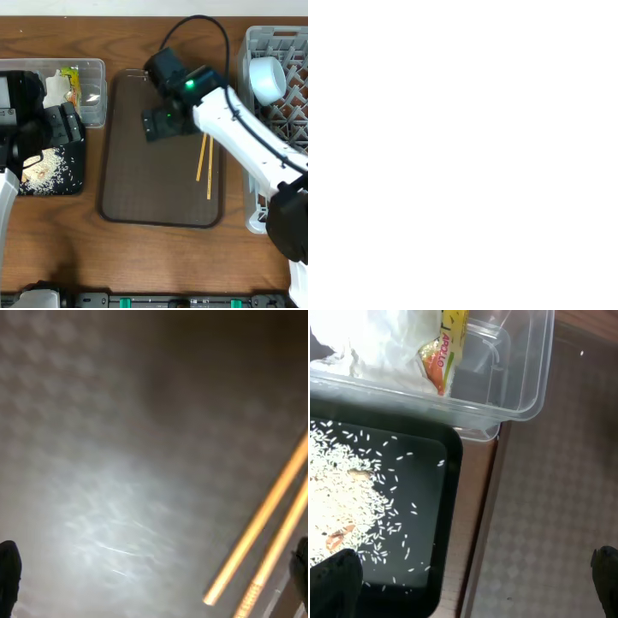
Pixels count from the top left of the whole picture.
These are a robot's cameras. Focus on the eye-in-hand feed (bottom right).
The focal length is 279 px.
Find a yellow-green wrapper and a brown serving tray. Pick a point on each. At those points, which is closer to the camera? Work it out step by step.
Yellow-green wrapper: pixel (443, 353), depth ≈ 27.9 cm
Brown serving tray: pixel (567, 498), depth ≈ 33.7 cm
Depths: 27.9 < 33.7
Closer: yellow-green wrapper
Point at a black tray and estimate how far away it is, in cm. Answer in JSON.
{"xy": [430, 523], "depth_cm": 29.7}
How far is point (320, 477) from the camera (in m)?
0.276
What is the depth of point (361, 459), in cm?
28.7
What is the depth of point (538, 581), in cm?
31.9
